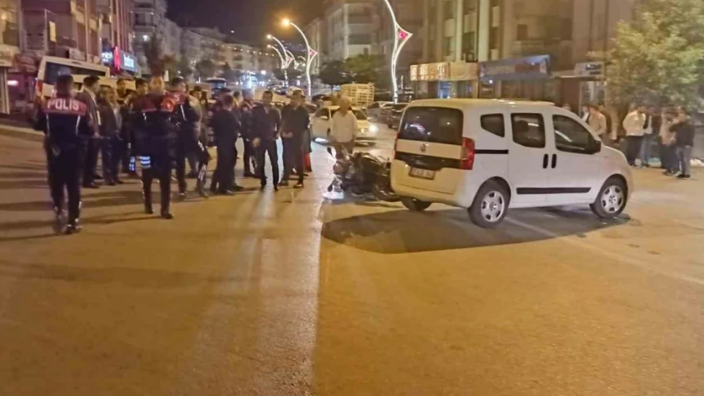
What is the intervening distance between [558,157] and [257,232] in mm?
4490

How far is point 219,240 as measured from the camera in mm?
9502

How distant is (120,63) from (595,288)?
210 feet

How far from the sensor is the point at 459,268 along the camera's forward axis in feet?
27.6

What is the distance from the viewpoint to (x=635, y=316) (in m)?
6.76

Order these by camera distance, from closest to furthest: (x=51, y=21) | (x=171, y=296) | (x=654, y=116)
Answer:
(x=171, y=296) < (x=654, y=116) < (x=51, y=21)

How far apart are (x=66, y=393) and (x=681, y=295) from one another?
5627mm

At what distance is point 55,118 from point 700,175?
1549cm

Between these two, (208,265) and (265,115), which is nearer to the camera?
(208,265)

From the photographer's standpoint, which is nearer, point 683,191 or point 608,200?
point 608,200

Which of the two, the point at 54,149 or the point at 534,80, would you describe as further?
the point at 534,80

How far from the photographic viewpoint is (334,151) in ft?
53.2

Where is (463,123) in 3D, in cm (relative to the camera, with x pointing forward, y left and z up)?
(1048, -150, 100)

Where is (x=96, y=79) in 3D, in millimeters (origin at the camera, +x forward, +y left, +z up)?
(13380, 4439, 2055)

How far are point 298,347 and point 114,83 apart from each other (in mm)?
19536

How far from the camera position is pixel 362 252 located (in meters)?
9.15

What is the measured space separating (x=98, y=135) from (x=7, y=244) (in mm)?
3912

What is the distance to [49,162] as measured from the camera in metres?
9.36

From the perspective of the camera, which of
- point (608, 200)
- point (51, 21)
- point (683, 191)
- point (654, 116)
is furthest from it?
point (51, 21)

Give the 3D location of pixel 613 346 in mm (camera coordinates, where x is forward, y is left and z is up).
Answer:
(5932, -1987, -1128)

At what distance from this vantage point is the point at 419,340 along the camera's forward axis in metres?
5.98

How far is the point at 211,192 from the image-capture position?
13.8 metres

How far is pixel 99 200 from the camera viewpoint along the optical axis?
12.6 m
